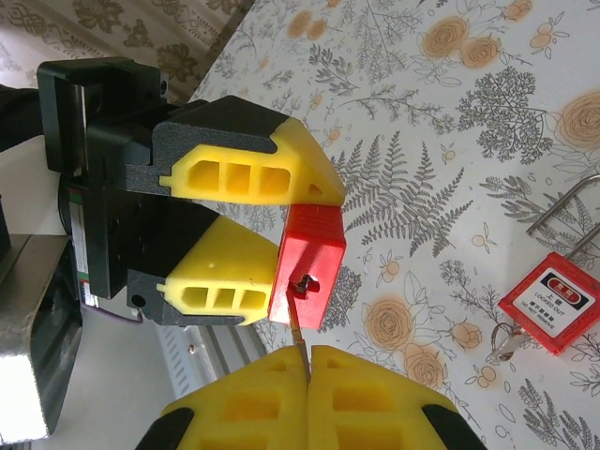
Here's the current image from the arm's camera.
Seen from the camera, the surface at (344, 273) lies at a depth of 0.319 m.
Measured from the camera, the floral tabletop seen at (441, 121) is 0.301 m away.
Of the surface at (411, 141) and the surface at (123, 422), the lower depth value goes to the surface at (411, 141).
The range offset of the surface at (367, 325) beyond the surface at (270, 397) is 0.221 m.
A straight line from the floral tabletop seen at (441, 121) to the surface at (411, 141) would be 0.028 m long.
Along the camera's viewing axis, the surface at (431, 202) is 0.287 m out.
